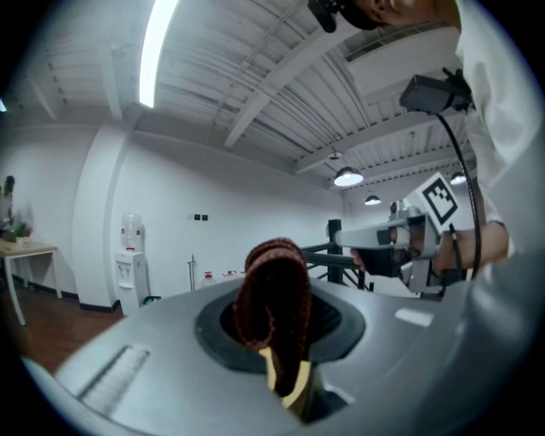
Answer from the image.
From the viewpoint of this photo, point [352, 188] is 4.71 metres away.
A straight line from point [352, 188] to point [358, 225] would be 1.50 metres long.
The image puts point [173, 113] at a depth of 1.32 metres.
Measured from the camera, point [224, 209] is 1.95 metres away.
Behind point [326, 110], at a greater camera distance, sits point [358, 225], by 3.02 metres.
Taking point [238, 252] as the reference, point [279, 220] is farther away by 0.61 metres.
